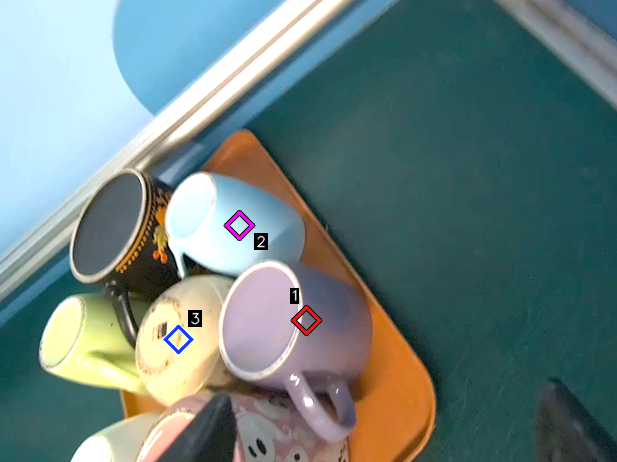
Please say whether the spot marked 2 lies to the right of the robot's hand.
no
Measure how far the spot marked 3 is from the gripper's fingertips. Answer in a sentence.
The straight-line distance between the gripper tips and the spot marked 3 is 24.4 cm.
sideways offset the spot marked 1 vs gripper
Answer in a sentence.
For the fingers to line up with the spot marked 1, the hand should shift 3.6 cm to the left.
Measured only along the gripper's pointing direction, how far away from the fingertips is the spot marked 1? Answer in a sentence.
The along-axis distance from the fingertips to the spot marked 1 works out to 12.7 cm.
